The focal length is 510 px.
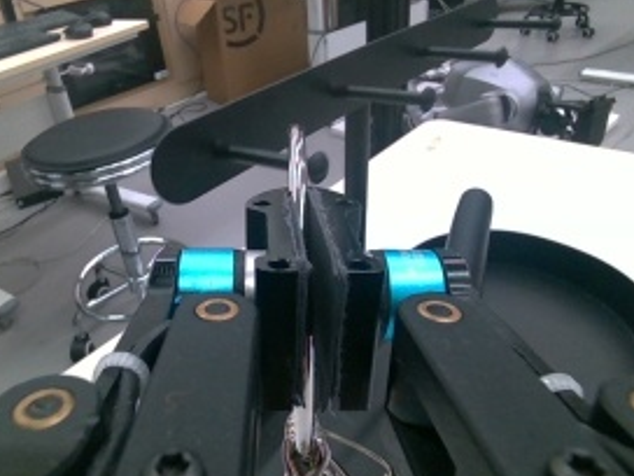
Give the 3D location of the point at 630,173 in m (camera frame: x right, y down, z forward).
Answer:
(0.294, -0.061, 0.515)

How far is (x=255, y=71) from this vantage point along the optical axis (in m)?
2.474

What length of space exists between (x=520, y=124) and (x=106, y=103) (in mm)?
1863

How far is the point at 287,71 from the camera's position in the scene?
8.485 feet

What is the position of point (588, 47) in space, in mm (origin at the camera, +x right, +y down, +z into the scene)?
(1429, -1011, 2848)

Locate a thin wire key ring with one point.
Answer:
(297, 166)

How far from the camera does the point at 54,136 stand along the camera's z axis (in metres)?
0.993

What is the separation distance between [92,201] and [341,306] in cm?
194.4

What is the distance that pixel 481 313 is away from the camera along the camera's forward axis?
0.251ft

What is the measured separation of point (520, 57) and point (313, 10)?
134.8 centimetres

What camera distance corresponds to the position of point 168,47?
2525mm

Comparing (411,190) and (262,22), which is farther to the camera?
(262,22)

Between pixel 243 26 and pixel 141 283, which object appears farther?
pixel 243 26

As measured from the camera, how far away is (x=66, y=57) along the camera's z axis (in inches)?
46.91

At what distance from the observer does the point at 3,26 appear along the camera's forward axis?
1402mm

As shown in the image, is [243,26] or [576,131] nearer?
[576,131]

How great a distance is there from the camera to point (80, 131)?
101.0 cm

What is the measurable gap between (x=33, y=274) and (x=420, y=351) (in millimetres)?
1653

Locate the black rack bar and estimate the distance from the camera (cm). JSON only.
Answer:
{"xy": [343, 89], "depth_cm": 20.0}
